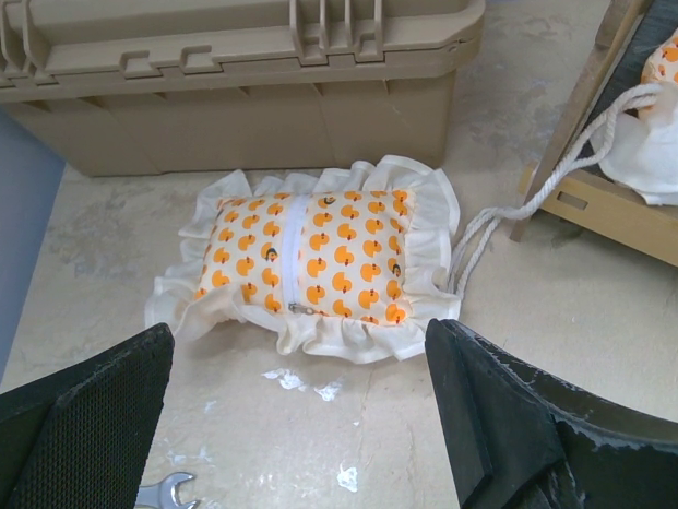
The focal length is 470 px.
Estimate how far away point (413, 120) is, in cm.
40.2
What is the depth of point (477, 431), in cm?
10.9
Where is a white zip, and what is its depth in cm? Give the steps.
Location: (300, 200)
Edge pixels: (293, 311), (295, 196)
Span in the image = sqrt((295 - 293)^2 + (311 - 196)^2) = 115 px
Physical span: about 10.3 cm
Distance = focal length * physical span / span in the image = 470 * 10.3 / 115 = 42.1 cm
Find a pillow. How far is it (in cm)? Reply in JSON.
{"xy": [317, 255], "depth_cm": 38.4}
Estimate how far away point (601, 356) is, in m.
0.373
